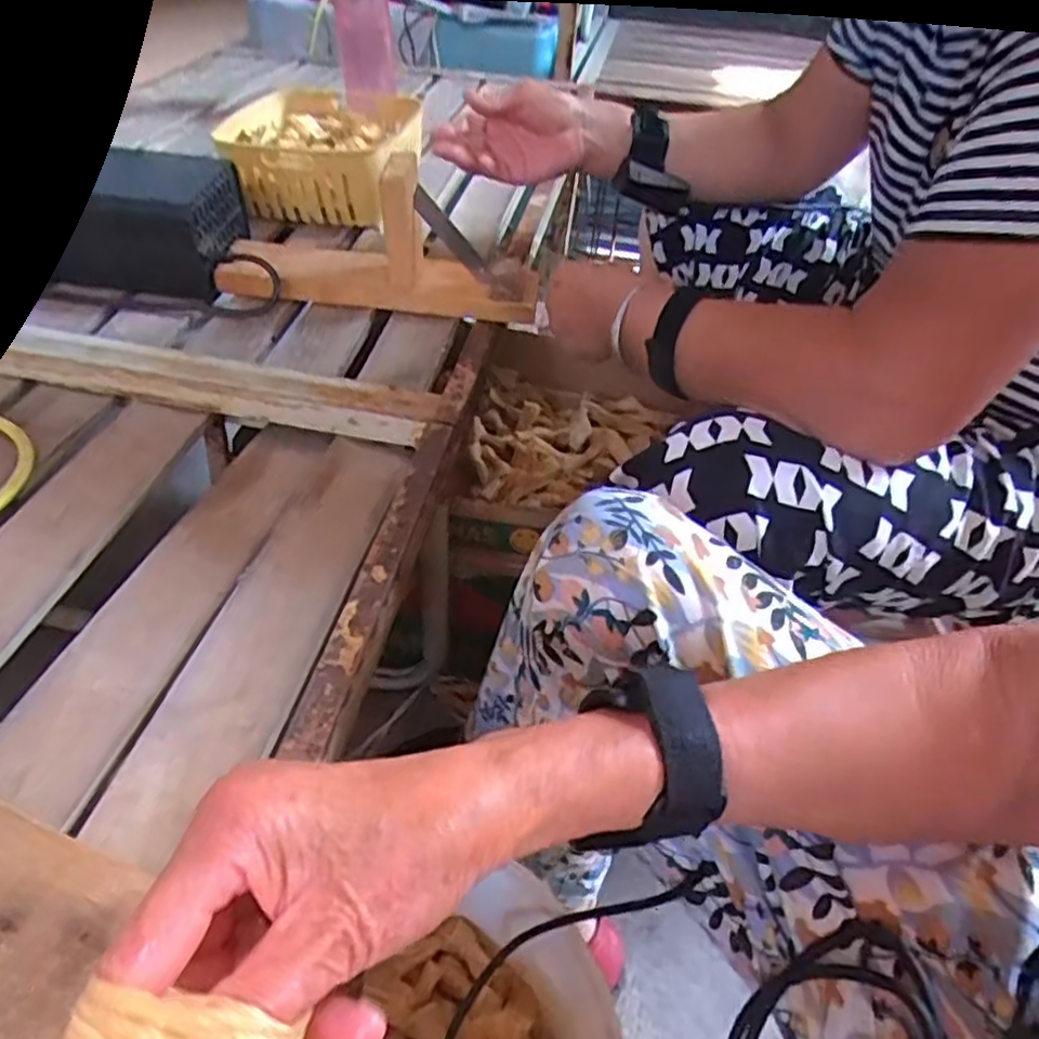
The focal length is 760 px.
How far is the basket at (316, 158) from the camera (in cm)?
79.1
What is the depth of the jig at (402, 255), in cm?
63.6
